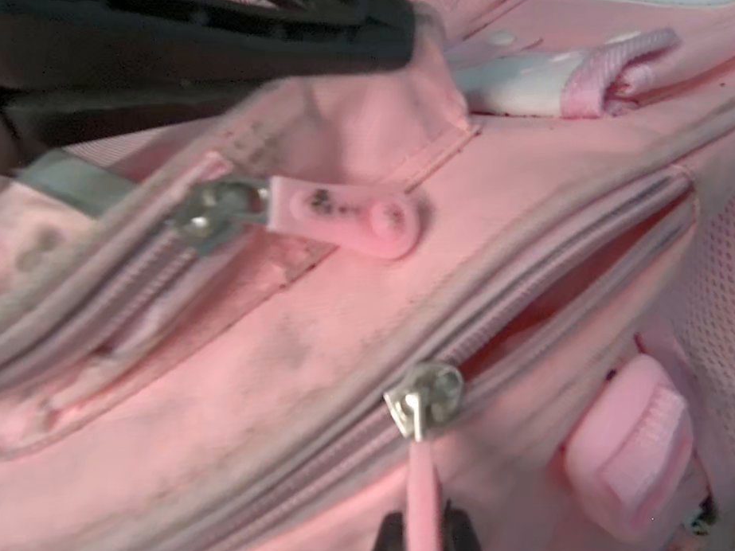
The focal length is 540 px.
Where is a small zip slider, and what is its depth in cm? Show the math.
Pixel: (360, 218)
Edge pixels: (173, 213), (420, 219)
Size in the image = sqrt((420 - 173)^2 + (219 - 213)^2) = 247 px
Actual size: about 4.3 cm
Distance from the camera = focal length * actual size / size in the image = 540 * 4.3 / 247 = 9.4 cm
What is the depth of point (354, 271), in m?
0.102
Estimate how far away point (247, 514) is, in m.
0.088
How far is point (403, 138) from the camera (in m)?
0.110
